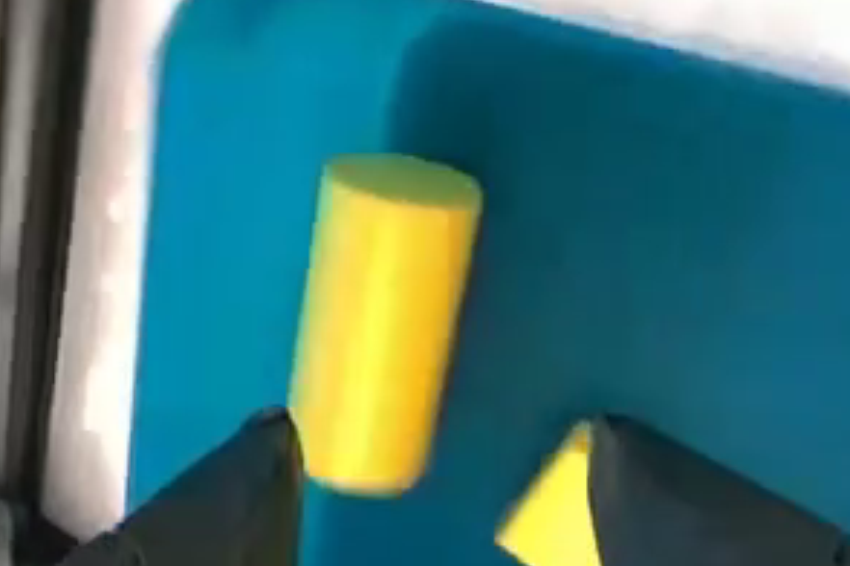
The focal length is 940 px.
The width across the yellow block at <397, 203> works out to 2.9cm.
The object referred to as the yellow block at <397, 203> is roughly 7.1cm long.
